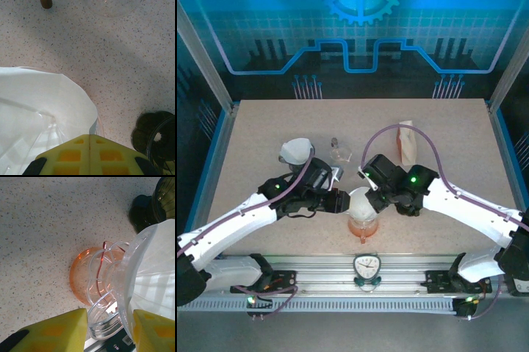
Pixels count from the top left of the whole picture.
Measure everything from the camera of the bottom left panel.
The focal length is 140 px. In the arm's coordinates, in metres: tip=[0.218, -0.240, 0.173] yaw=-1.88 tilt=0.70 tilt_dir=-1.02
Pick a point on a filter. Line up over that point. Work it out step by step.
Filter: at (170, 279)
Going straight down, the gripper lands at: (62, 287)
Error right in the image ≈ 0.089 m
Error up in the image ≈ 0.020 m
Image right, in the arm's axes = (cos(yaw), sin(yaw)) = (cos(-1.88), sin(-1.88)) = (-0.304, -0.953)
Image up, in the arm's axes = (-sin(yaw), cos(yaw)) = (0.953, -0.304)
Move = error right * image right + error up * image up = 0.089 * (-0.304, -0.953) + 0.020 * (0.953, -0.304) = (-0.008, -0.091) m
Target = tip + move = (0.218, -0.240) + (-0.008, -0.091) = (0.210, -0.331) m
Length of the move = sqrt((-0.008)^2 + (-0.091)^2) = 0.091 m
Lined up to begin with (within 0.02 m)? 0.091 >= 0.02, so no
